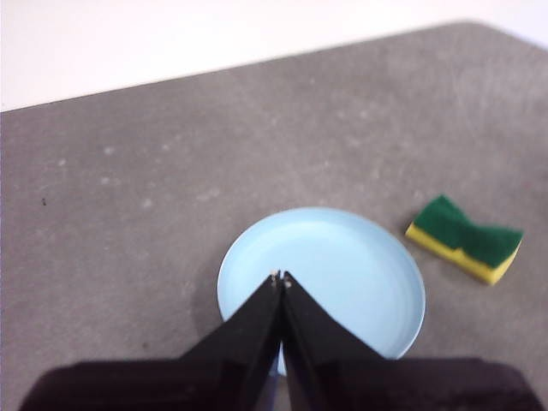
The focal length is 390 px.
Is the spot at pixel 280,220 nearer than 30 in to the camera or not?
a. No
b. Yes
b
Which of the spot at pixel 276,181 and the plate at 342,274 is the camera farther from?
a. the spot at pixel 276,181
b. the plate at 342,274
a
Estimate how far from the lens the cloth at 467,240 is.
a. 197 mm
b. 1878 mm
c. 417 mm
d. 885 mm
c
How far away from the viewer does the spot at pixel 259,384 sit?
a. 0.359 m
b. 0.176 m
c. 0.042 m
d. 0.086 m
d
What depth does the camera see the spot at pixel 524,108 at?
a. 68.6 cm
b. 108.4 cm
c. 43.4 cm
a
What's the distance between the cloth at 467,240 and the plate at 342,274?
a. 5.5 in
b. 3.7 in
a
